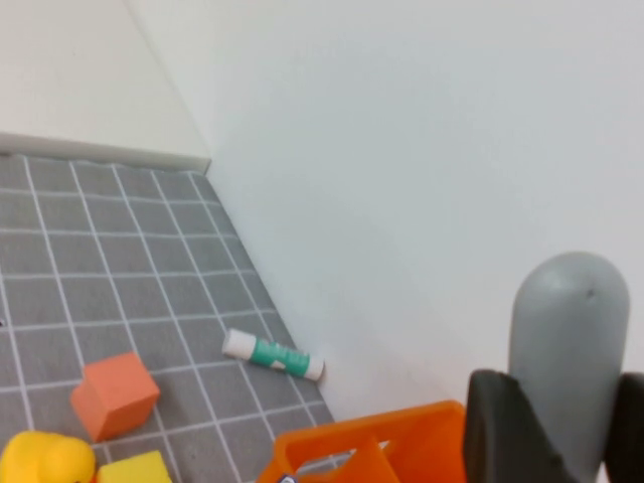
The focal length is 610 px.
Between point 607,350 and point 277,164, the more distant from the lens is point 277,164.
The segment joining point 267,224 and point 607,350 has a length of 51.2 cm.
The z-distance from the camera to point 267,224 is 61.1 cm.
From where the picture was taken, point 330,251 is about 53.2 cm away.
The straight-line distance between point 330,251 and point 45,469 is 27.9 cm.
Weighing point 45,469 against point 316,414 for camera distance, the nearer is point 45,469.
